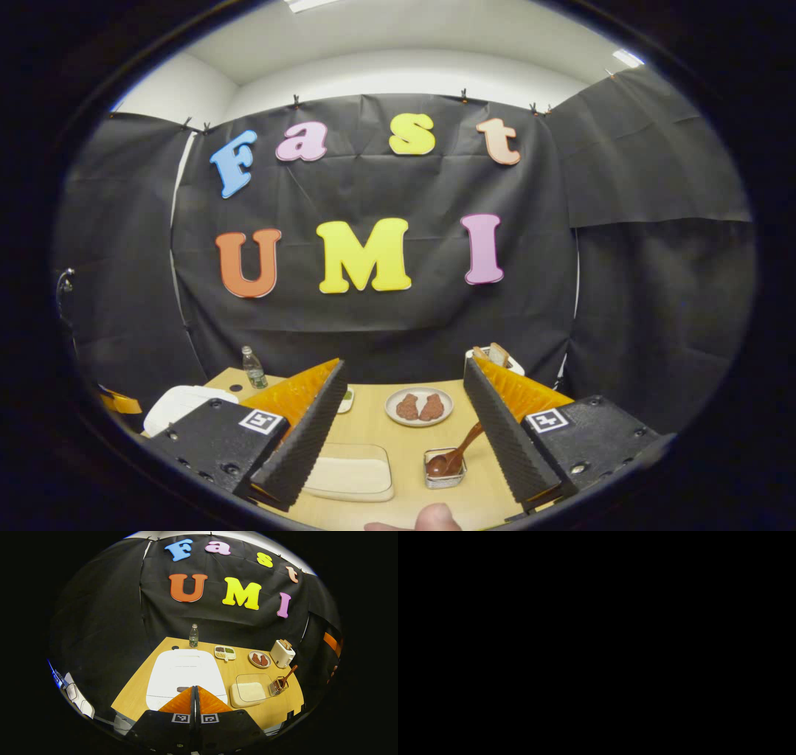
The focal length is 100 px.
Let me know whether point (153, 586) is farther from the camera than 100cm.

no

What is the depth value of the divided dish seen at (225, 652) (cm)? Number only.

67

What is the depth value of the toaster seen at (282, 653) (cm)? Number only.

50

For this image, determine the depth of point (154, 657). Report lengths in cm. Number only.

60

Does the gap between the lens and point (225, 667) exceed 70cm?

no

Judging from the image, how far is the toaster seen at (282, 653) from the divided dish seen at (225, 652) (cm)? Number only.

43

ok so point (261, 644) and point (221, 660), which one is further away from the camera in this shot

point (261, 644)

